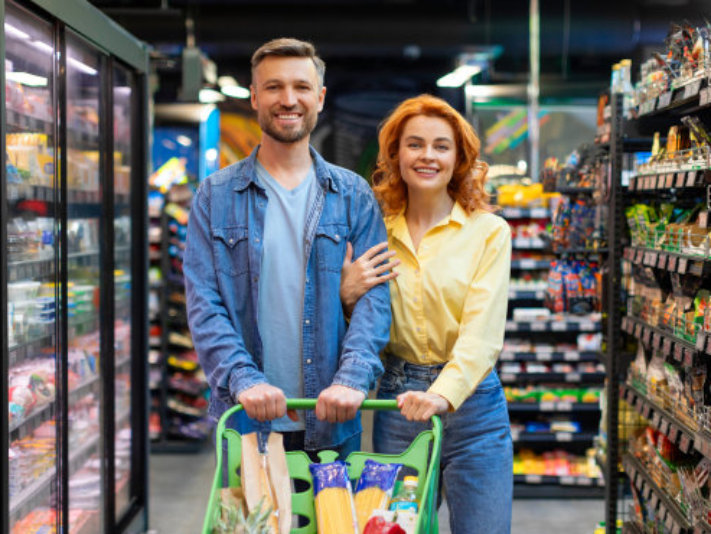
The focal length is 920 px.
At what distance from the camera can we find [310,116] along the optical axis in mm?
2535

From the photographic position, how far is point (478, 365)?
2.48 metres

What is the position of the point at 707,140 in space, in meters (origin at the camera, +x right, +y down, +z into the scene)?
(1.24, -0.44, 3.22)

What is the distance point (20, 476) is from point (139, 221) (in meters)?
1.89

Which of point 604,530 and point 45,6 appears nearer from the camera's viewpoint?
point 45,6

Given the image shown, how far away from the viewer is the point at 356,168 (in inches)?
509

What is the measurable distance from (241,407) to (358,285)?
493 mm

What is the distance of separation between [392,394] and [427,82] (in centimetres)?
1079

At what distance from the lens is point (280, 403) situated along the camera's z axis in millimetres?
2222

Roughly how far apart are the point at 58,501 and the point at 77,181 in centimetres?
148

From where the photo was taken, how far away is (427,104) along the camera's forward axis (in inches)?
104

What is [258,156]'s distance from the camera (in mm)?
2673

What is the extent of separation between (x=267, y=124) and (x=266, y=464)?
0.91m

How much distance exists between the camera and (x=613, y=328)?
14.3 ft

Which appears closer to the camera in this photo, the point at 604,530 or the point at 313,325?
the point at 313,325

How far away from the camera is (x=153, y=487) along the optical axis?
658 centimetres

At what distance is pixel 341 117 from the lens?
13.1 meters

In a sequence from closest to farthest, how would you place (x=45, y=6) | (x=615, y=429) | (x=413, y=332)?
(x=413, y=332) → (x=45, y=6) → (x=615, y=429)

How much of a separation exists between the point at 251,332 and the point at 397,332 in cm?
43

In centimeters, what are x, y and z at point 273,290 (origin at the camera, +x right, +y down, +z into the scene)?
(-23, 7, 255)

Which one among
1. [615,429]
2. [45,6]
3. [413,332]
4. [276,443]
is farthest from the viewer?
[615,429]

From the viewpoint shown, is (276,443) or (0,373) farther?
(0,373)

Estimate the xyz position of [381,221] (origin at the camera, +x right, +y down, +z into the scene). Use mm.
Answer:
(76, -132, 2683)
